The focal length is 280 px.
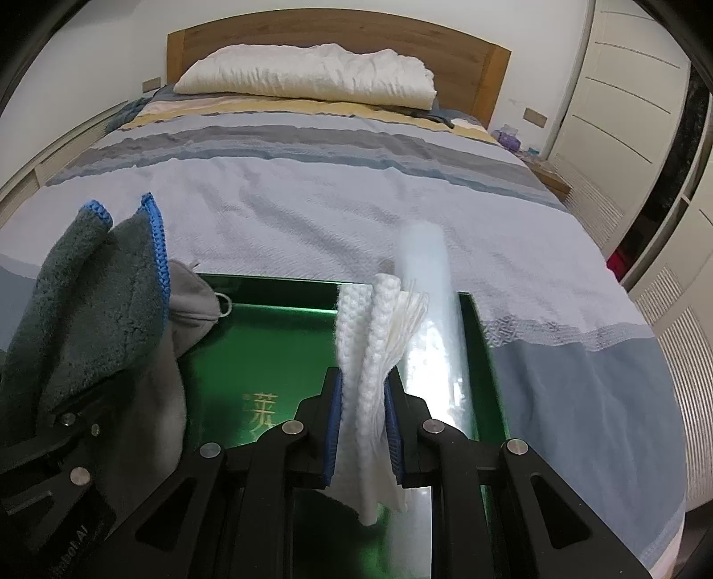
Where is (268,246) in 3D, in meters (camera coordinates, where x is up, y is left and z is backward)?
(0.057, 0.087, -0.254)

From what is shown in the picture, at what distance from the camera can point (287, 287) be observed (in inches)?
7.72

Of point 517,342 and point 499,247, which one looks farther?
point 499,247

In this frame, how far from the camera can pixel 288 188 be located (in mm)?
332

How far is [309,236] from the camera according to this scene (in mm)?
270

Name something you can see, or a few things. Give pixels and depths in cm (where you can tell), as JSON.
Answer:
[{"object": "folded white textured cloth", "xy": [361, 356], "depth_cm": 10.4}, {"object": "light grey cloth", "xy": [191, 303], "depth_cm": 17.1}, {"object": "clear plastic roll", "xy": [432, 313]}]

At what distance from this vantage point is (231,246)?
0.818 feet

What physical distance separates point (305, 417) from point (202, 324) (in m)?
0.137

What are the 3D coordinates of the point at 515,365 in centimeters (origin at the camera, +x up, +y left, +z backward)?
(-4.8, -12.8, -19.5)

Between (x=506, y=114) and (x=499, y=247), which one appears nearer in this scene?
(x=499, y=247)

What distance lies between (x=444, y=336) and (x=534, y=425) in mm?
106

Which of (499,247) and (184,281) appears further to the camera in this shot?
(499,247)

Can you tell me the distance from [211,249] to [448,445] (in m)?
0.263

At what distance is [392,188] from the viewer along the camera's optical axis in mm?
365

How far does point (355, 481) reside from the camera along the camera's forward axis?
9.7 cm

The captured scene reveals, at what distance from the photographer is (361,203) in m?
0.324

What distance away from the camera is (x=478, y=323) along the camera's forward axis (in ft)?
0.615

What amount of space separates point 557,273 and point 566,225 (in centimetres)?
21.0
